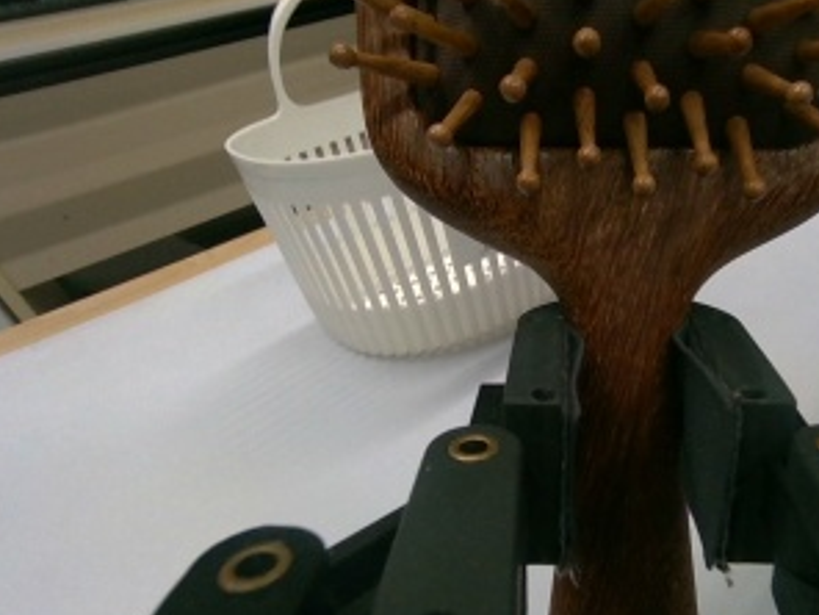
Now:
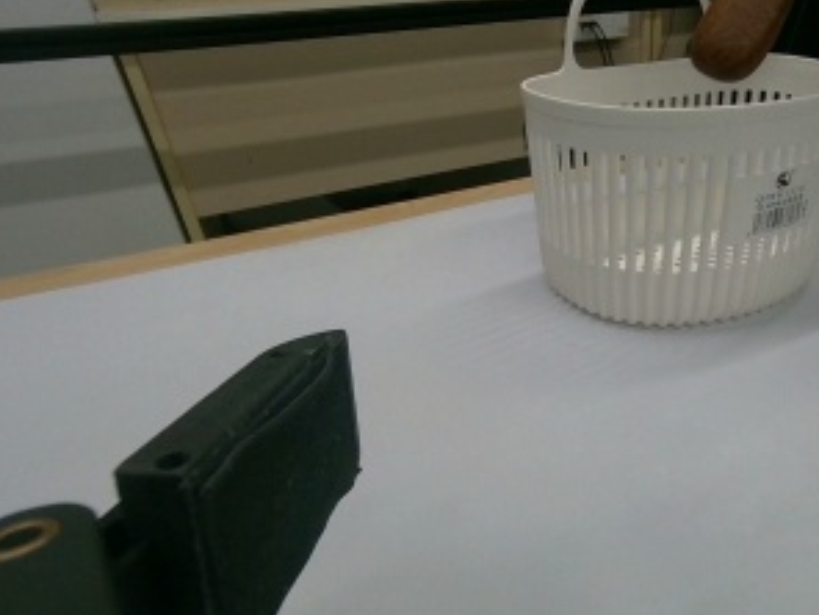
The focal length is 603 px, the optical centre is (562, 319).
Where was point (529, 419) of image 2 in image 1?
[289, 487]
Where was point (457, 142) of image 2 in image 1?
hidden
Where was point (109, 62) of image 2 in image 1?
out of view
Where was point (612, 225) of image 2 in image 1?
[348, 269]
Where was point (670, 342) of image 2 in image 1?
[440, 366]
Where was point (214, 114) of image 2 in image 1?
[6, 175]
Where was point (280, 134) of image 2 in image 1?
[95, 182]
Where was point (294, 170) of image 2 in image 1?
[123, 218]
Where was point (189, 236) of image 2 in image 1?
[14, 315]
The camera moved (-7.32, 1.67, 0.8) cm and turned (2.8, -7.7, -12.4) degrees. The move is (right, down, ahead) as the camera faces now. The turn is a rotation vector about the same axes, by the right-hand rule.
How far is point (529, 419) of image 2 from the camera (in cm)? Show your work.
Same point in image 1: (289, 487)
Lens distortion: small
Corrected for the turn = (289, 487) rotated by (-2.8, 7.7, 12.4) degrees = (347, 457)
Parallax in x = 347 - 529 = -182 px
Pixels from centre = 347 - 562 = -215 px
Depth = (focal length * move right - pixels from centre * move ahead) / parallax = (603 * (-7.32) - (-215) * 0.8) / (-182) = (-4413.96 - (-172)) / (-182) = -4241.96 / (-182) = 23.3 cm
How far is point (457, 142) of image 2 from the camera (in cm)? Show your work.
Same point in image 1: hidden, so can't triangulate
Depth by eye ~ 147.3 cm
